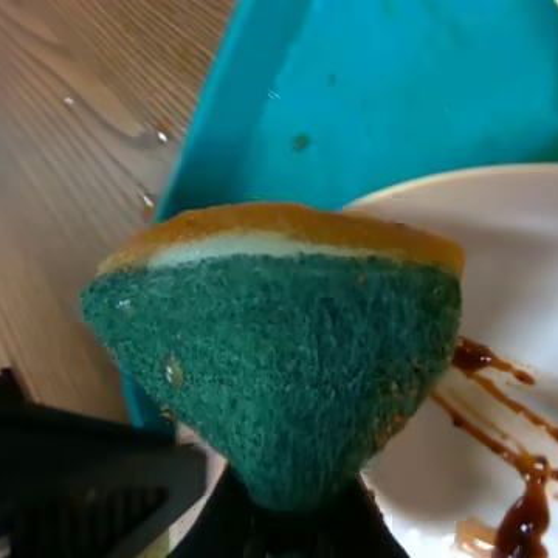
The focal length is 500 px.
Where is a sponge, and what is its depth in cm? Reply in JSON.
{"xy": [273, 309], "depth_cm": 6.8}
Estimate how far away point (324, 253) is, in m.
0.070
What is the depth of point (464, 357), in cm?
11.8
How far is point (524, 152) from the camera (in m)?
0.113
